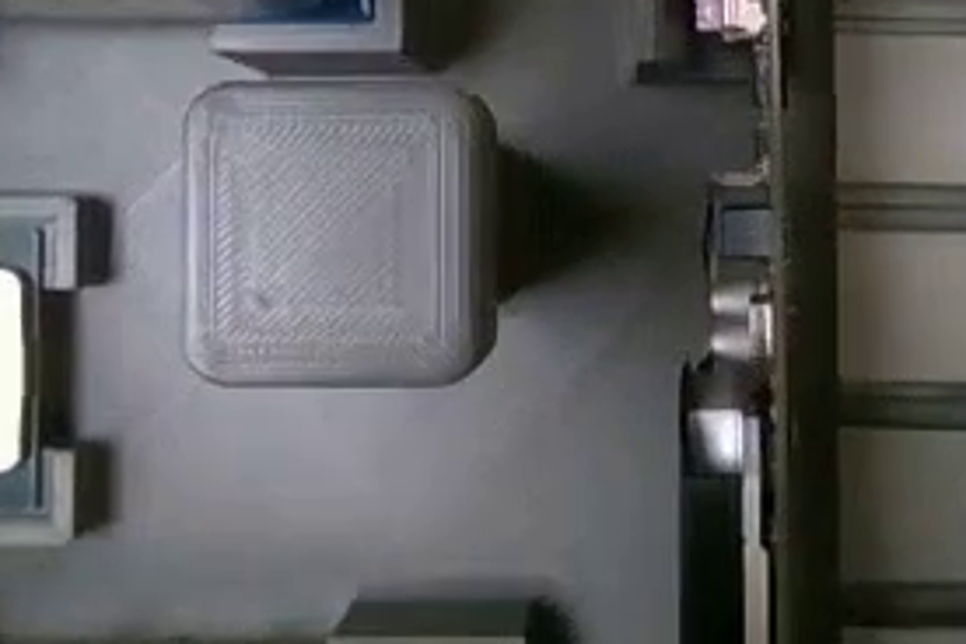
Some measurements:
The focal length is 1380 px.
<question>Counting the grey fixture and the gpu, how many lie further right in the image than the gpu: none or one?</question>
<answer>None.</answer>
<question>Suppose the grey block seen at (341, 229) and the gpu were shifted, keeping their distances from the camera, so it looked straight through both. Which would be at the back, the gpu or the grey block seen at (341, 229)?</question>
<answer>The gpu.</answer>
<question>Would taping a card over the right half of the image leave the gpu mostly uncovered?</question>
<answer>No.</answer>
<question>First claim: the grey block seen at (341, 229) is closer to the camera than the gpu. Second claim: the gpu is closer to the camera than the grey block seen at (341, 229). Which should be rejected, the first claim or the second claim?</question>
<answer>The second claim.</answer>
